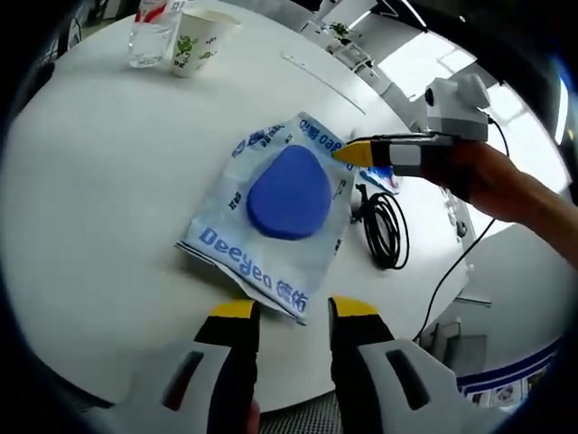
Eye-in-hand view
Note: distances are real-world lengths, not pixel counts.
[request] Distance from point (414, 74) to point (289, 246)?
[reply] about 4025 mm
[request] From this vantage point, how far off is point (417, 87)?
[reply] about 2218 mm
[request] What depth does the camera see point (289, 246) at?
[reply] about 149 mm
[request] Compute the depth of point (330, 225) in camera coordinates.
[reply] about 183 mm
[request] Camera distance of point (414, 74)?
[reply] about 2265 mm
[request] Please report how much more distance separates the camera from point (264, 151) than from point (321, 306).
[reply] about 22 mm
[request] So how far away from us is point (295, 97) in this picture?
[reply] about 263 mm
